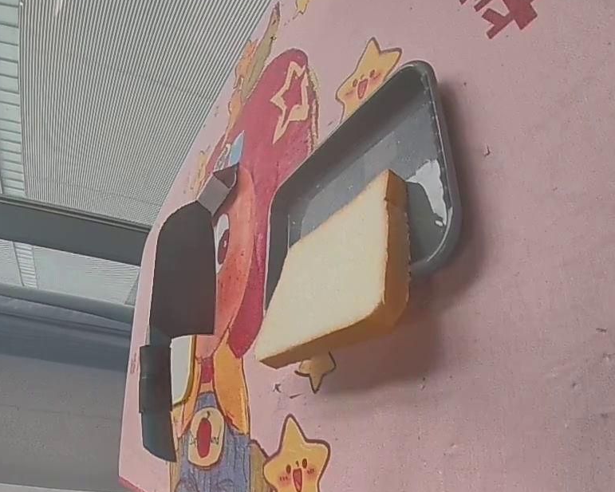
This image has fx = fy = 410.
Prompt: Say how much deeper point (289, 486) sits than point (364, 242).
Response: 1.4 in

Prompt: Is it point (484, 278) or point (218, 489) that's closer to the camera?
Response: point (484, 278)

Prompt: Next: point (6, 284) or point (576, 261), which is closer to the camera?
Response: point (576, 261)

